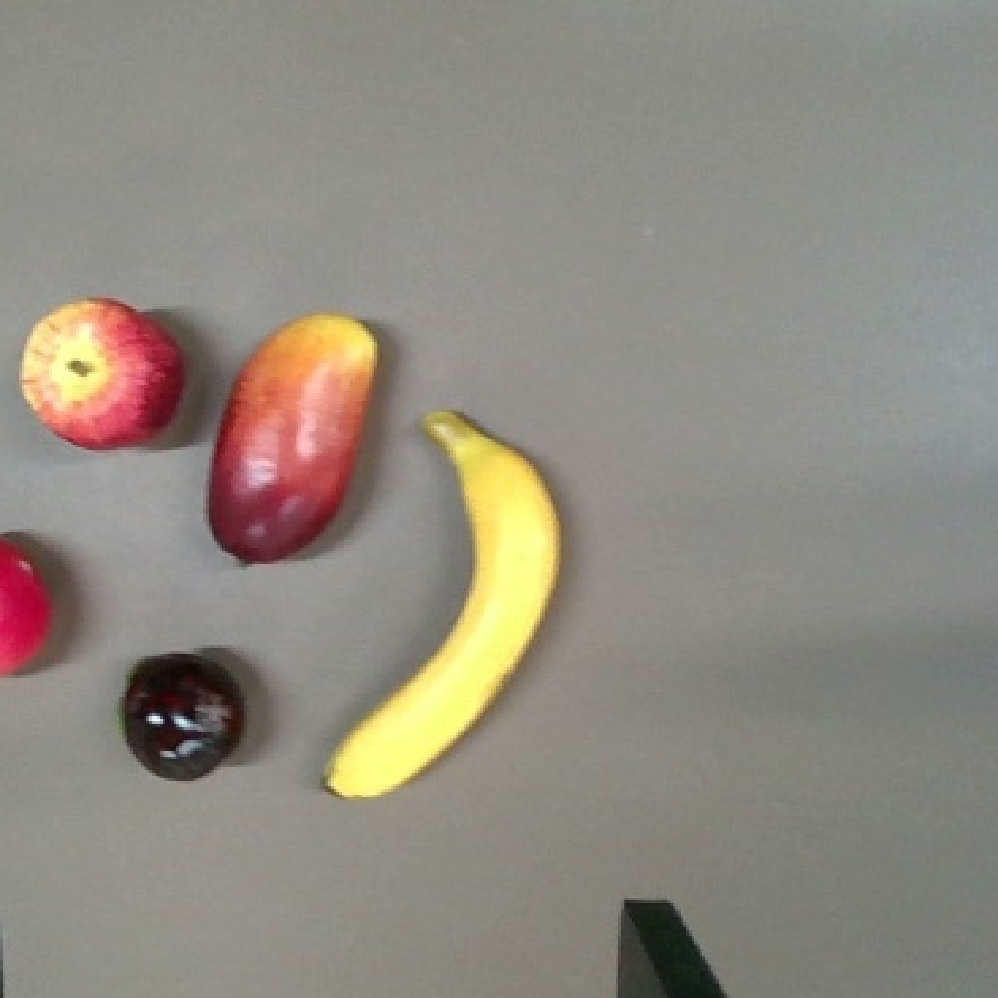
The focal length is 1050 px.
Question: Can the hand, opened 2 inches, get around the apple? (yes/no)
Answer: no

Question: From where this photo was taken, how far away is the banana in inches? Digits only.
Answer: 18.9

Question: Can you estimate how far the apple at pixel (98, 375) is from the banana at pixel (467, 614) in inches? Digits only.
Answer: 7.8

